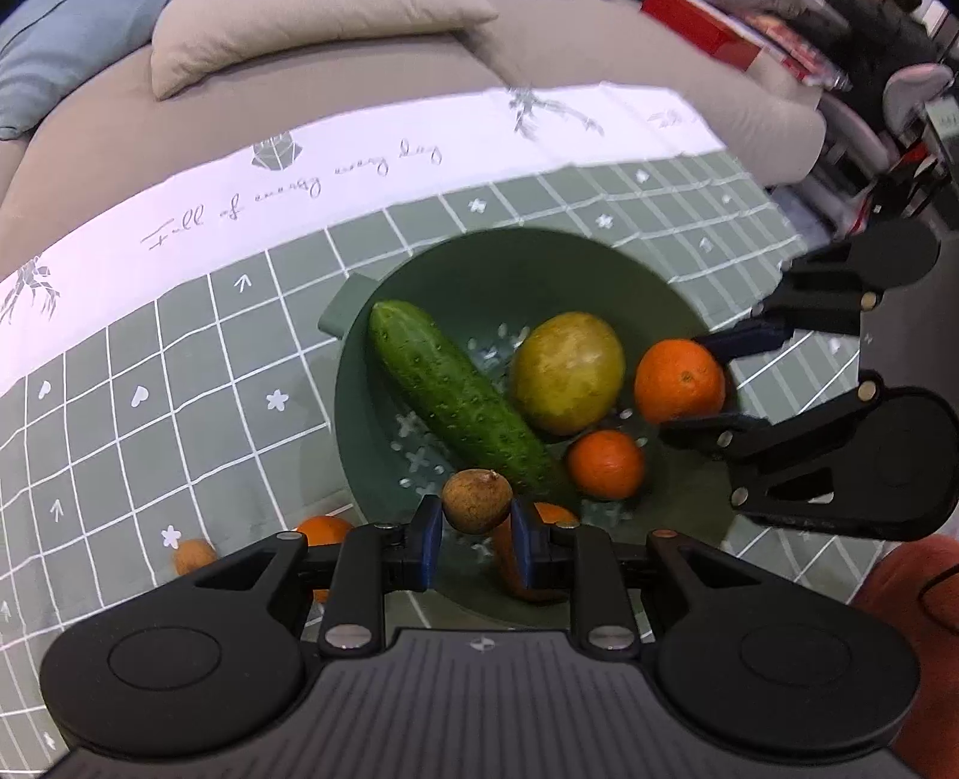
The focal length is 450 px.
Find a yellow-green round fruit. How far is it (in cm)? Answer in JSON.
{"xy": [566, 371], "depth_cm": 22.0}
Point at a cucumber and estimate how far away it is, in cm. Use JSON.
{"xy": [461, 401], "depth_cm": 19.8}
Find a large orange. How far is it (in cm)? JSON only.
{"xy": [678, 380], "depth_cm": 19.0}
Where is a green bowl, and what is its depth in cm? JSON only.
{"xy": [653, 287], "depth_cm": 23.1}
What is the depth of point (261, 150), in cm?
33.2
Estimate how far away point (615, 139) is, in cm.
41.2
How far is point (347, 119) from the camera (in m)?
0.361
